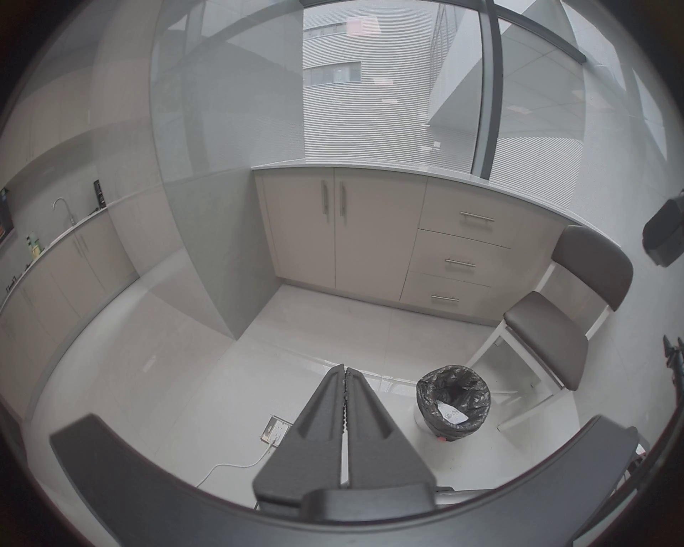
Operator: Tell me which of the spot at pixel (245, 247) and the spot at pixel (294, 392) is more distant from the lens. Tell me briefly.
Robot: I'd go with the spot at pixel (245, 247).
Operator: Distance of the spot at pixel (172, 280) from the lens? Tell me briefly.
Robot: About 75.7 cm.
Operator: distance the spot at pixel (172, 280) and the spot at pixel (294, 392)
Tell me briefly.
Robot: 84.7 cm
